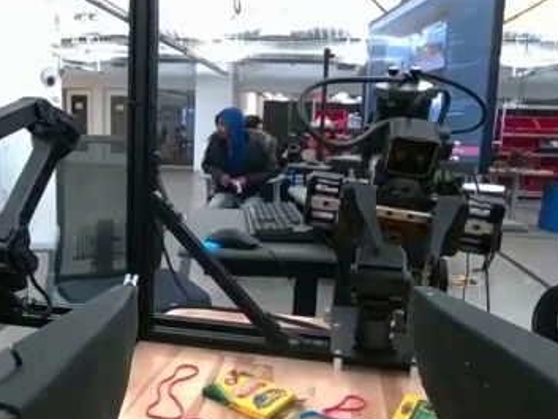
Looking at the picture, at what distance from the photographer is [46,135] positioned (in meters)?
0.79

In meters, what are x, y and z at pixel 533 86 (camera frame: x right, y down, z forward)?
(2.501, -1.219, 5.405)

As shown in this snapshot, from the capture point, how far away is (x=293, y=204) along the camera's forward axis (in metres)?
1.57

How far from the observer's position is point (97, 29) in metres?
4.70

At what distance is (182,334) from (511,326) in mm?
754

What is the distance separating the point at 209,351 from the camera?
773mm

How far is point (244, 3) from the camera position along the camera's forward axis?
499.8 centimetres

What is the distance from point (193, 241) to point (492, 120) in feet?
2.04

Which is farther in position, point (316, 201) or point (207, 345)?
point (207, 345)

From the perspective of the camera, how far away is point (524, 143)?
551.0 centimetres

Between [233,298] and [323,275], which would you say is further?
[323,275]

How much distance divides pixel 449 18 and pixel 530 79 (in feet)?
15.86

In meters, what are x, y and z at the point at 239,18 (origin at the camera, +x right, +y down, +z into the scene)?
(-0.396, -1.858, 5.029)

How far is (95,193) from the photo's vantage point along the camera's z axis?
211.8cm

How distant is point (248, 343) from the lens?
0.78 metres

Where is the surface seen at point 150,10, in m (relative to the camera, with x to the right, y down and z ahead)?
(-0.183, -0.283, 0.722)

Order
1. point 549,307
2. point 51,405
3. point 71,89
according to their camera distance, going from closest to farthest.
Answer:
1. point 51,405
2. point 549,307
3. point 71,89

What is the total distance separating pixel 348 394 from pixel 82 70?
4822mm

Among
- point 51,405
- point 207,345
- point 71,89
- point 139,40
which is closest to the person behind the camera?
point 51,405

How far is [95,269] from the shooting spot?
212.1 cm

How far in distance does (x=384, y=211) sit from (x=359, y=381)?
0.31 meters

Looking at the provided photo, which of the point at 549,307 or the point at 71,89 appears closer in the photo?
the point at 549,307

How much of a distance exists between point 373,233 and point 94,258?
1.88 m
